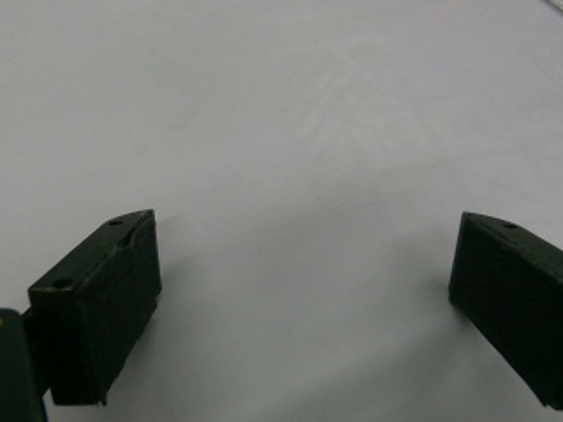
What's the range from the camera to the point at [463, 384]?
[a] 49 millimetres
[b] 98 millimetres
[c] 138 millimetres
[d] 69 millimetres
[b]
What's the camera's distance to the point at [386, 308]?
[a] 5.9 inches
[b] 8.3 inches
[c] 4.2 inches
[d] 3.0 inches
[c]
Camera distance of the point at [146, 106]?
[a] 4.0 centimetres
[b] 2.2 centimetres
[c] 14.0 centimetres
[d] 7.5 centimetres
[c]
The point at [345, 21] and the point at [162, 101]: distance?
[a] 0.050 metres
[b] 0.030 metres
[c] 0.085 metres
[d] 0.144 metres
[c]
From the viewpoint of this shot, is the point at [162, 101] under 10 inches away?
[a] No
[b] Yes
[b]
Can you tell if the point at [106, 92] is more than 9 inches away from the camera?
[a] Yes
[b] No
[b]
